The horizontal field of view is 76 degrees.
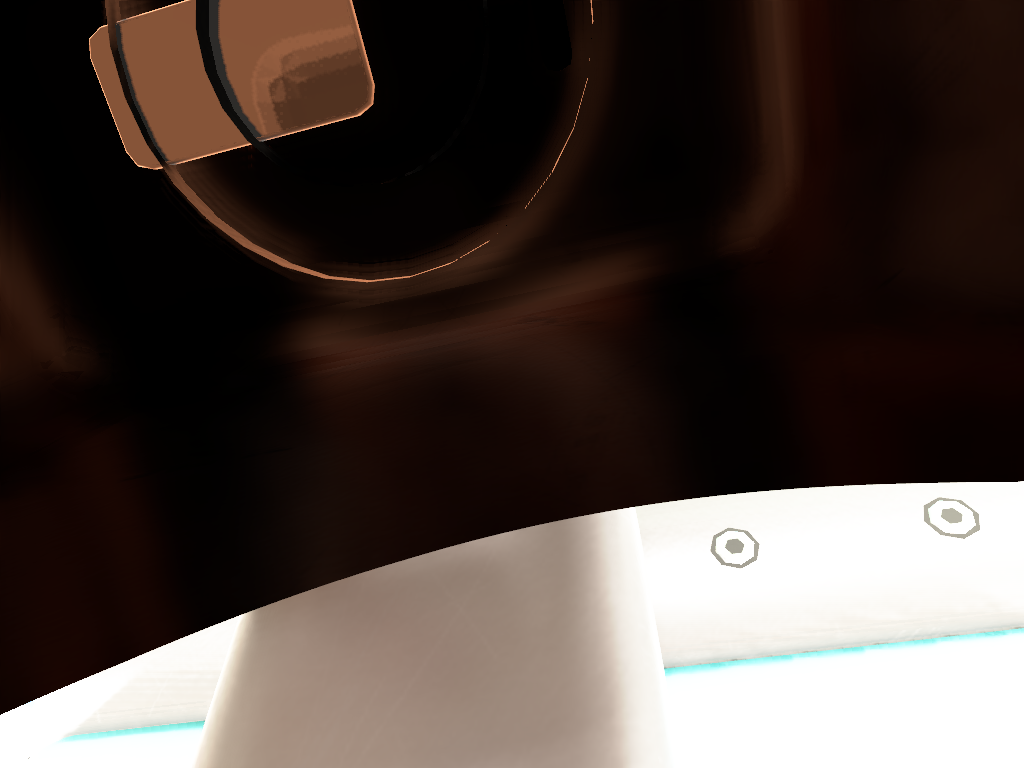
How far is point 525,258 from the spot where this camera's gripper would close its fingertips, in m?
0.099

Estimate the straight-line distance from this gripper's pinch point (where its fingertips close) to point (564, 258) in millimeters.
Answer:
100

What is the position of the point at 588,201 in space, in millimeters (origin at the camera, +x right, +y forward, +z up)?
(7, 58, 16)

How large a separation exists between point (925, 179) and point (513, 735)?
0.123ft

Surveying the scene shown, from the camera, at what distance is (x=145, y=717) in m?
0.071

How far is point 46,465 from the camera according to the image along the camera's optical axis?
4.4 centimetres

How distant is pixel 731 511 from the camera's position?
7.1cm

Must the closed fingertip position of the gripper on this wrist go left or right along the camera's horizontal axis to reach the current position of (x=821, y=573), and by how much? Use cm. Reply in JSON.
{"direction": "right", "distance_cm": 2.6}

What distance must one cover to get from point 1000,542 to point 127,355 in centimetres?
8.5

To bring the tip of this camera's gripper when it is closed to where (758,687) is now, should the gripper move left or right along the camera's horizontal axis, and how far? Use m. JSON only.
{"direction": "right", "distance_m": 0.018}

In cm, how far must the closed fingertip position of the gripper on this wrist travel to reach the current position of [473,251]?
9.8

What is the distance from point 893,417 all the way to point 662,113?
0.135 ft

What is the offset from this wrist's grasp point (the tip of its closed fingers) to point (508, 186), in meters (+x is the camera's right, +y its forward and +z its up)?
(-0.004, -0.099, -0.008)

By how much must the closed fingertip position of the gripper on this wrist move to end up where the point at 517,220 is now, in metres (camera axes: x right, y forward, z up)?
(-0.003, -0.098, -0.011)

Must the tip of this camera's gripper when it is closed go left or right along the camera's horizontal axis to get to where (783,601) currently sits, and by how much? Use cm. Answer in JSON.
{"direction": "right", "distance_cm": 2.2}

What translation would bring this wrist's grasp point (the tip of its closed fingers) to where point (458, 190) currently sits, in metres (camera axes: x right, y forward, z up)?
(-0.009, -0.098, -0.008)

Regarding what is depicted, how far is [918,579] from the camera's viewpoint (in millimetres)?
61
